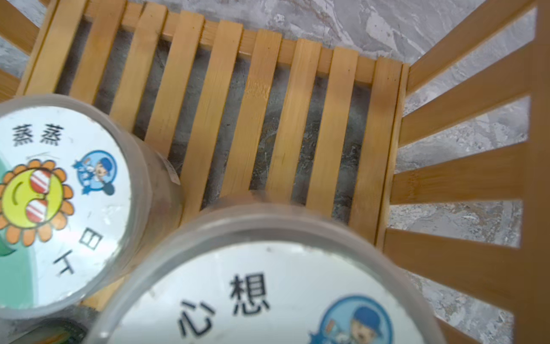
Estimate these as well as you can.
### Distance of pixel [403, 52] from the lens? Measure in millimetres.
The depth is 248 millimetres.

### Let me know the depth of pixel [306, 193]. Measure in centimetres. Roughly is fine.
Approximately 22 centimetres.

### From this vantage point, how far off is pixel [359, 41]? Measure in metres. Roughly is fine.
About 0.25 metres.

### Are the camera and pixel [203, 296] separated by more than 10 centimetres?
Nope

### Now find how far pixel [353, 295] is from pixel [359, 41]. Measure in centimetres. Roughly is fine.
Roughly 23 centimetres in a straight line.

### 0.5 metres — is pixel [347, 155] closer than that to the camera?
Yep

